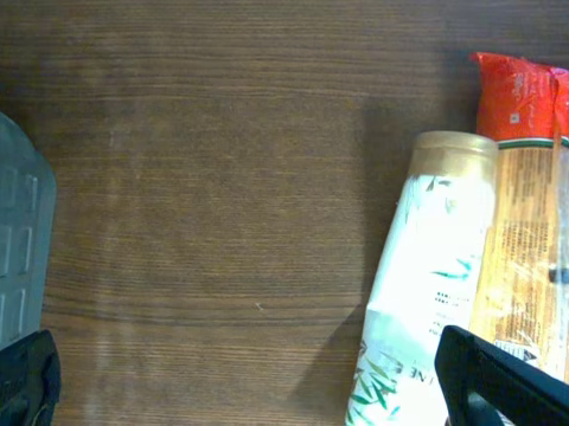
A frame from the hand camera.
<question>How far does the hand have to reach forward to get level with the orange-ended cracker pack? Give it in inches. Digits only.</question>
<answer>6.5</answer>
<question>What lateral and vertical jog brings the TCP onto the line toward the orange-ended cracker pack? Give it in inches. Digits only. Use signs: + is right and up.</question>
<answer>[+7.1, +1.2]</answer>
